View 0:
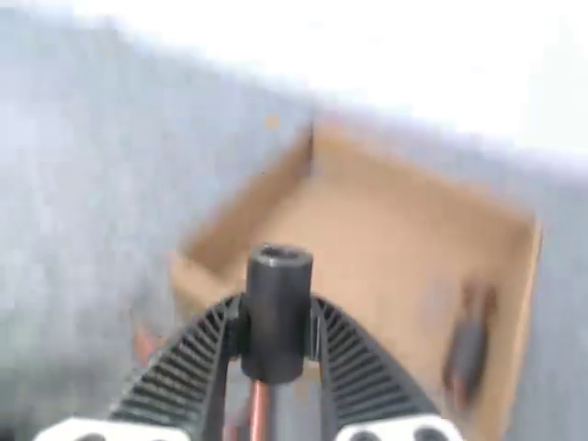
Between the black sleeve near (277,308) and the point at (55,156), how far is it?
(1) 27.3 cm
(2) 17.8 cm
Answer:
(1)
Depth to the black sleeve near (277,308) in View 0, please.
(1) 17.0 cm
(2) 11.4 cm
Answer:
(2)
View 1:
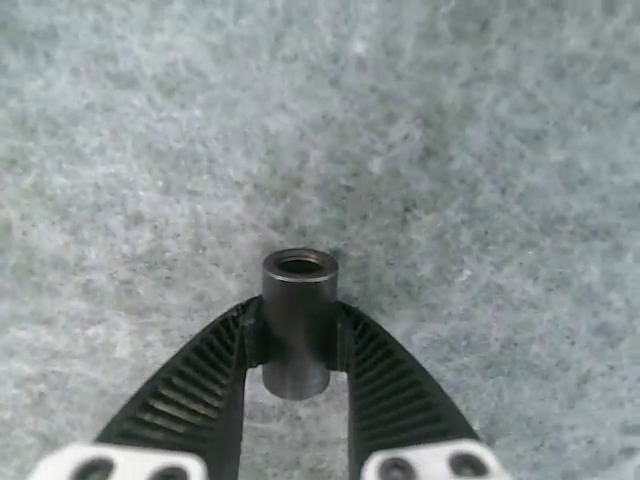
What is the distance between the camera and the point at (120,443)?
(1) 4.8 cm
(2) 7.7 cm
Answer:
(2)
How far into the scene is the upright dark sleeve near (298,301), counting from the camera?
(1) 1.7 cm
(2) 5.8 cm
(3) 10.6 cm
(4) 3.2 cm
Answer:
(3)
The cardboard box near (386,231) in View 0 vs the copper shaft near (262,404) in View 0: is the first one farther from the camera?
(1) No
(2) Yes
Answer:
(2)
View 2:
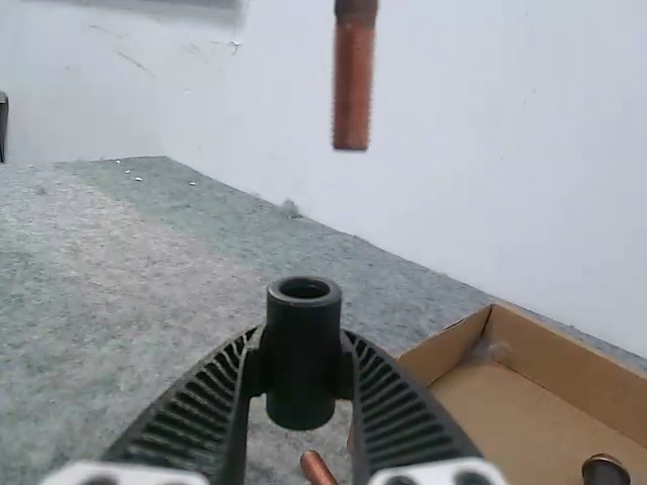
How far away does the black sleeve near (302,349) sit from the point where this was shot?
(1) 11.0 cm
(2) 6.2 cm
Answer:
(1)
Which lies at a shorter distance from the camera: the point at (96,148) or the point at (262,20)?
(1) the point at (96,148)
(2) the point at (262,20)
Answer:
(2)
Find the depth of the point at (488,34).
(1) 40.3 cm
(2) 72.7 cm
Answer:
(1)
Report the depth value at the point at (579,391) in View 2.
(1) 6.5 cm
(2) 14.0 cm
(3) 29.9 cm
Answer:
(3)
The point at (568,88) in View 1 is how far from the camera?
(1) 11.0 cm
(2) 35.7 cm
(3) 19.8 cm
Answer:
(1)
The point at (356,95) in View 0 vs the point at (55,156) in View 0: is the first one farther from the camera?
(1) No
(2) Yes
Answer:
(2)
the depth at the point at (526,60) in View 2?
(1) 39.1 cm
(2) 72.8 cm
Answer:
(1)
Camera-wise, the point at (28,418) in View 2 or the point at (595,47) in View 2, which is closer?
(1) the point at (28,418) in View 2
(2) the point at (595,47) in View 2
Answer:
(1)
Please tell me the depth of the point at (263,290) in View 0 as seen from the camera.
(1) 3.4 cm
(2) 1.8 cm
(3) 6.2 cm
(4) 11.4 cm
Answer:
(4)
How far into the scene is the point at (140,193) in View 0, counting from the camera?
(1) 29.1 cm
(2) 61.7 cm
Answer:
(1)
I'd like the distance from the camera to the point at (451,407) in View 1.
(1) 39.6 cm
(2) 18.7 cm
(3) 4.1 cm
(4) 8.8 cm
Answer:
(4)
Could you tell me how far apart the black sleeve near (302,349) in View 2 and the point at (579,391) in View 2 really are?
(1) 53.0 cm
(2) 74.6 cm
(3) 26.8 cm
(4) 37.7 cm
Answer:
(3)
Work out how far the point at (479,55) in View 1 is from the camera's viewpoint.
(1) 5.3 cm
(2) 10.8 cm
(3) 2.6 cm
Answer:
(2)
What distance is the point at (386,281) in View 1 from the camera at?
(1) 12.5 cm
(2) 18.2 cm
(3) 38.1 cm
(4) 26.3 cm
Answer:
(1)
